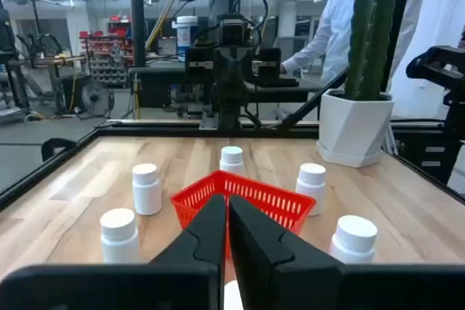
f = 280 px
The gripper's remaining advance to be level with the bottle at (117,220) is 13.5 cm.
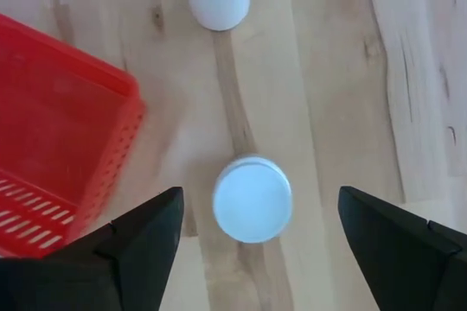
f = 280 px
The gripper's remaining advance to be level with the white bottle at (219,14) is 9.9 cm.
